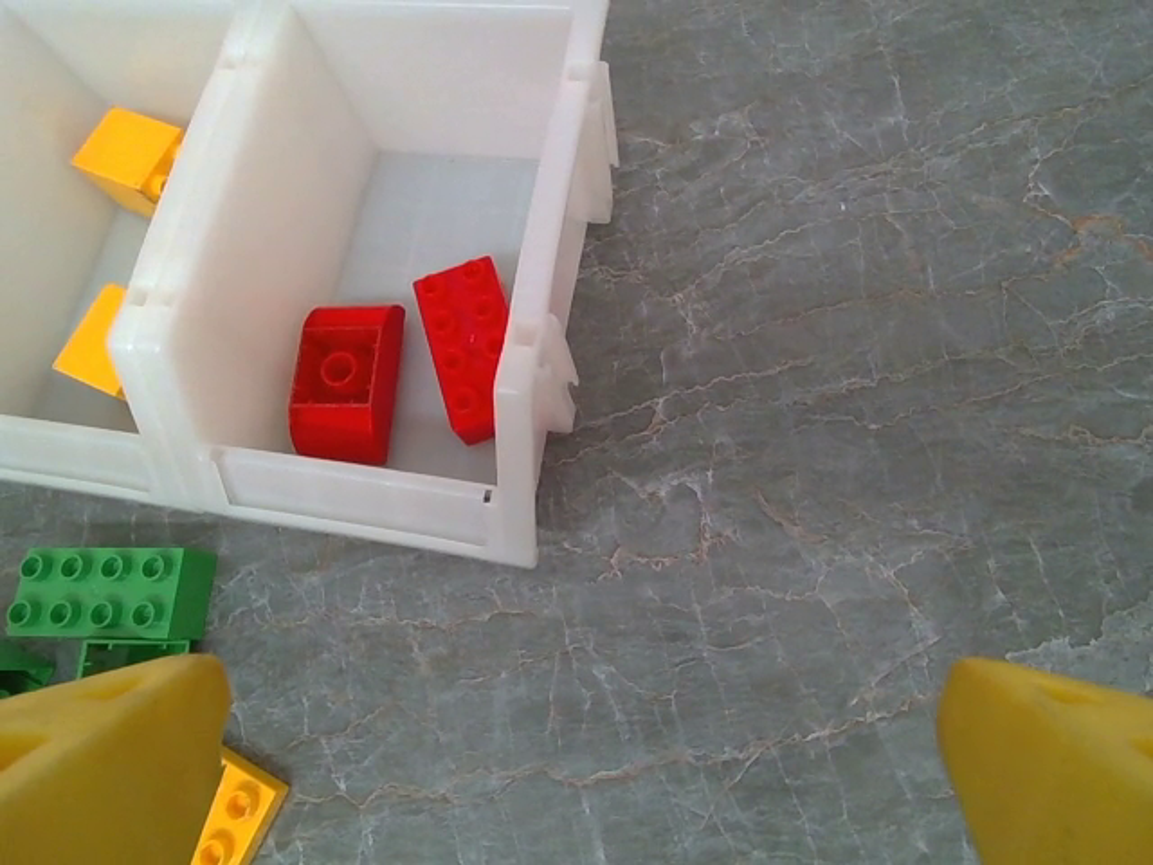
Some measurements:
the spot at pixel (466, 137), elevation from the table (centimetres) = 2.0
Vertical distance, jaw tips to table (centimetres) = 14.9
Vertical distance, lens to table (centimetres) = 24.8
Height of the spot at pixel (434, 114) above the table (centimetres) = 3.3
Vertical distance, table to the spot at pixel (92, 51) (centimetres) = 5.8
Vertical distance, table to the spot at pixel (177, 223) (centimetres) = 8.0
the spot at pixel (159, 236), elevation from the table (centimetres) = 8.0
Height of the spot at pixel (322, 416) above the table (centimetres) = 2.6
